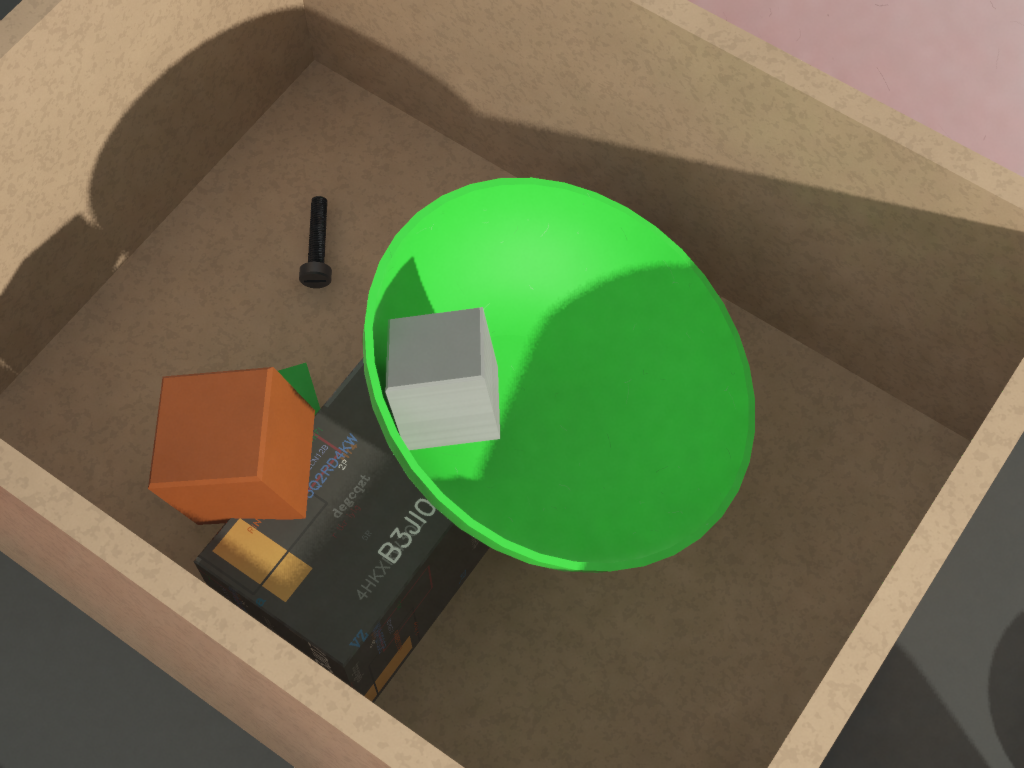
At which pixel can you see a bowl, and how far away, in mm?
[575, 376], 625 mm

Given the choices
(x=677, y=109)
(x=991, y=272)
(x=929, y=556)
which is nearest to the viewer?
(x=929, y=556)

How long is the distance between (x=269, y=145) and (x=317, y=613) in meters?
0.281

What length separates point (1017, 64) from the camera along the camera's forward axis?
1126mm

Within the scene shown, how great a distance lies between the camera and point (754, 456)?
2.278 ft

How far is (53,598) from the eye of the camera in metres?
0.671

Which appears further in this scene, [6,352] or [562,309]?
[6,352]

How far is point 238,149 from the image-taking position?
770 mm

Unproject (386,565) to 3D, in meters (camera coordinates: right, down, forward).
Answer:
(-0.048, 0.069, 0.593)

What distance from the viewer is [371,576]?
0.591m

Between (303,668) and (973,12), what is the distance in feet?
2.772

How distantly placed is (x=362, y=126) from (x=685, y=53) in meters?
0.224

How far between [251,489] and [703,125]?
0.234 m

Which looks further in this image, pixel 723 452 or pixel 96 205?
pixel 96 205

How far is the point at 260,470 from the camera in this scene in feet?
1.850

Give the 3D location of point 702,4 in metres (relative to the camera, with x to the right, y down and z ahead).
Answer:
(0.177, -0.352, 1.441)

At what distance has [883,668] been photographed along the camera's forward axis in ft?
2.146

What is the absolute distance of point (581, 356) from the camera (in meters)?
0.629
